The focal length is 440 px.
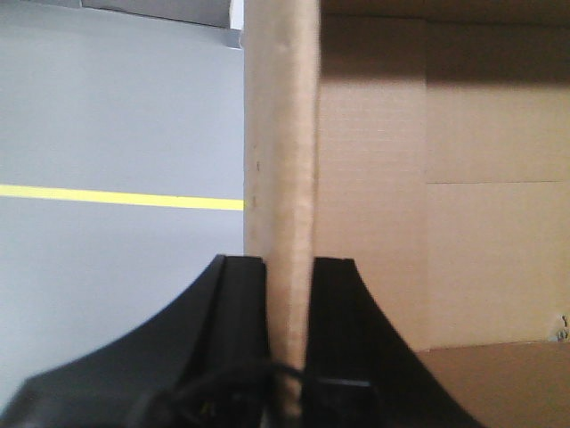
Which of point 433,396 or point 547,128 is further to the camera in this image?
point 547,128

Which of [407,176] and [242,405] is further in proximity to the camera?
[407,176]

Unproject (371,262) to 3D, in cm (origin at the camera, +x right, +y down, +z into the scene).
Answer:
(7.0, 4.9, 31.3)

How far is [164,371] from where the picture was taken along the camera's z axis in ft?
0.212

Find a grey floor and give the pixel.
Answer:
(116, 98)

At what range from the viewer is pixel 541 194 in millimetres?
353

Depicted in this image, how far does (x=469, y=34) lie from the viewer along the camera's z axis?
0.336 m

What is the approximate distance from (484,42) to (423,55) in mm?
53

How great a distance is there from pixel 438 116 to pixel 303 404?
0.300 metres

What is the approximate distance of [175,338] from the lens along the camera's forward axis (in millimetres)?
75

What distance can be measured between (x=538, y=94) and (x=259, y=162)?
1.018 ft

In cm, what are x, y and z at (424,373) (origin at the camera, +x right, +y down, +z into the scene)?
(2.4, 2.9, 7.2)

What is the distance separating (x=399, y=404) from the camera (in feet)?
0.207

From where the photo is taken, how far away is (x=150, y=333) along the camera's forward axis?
0.076 m

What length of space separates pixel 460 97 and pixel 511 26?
0.073 metres

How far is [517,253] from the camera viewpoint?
13.41 inches

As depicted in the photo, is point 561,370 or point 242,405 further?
point 561,370

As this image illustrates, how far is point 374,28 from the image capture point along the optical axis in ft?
1.049
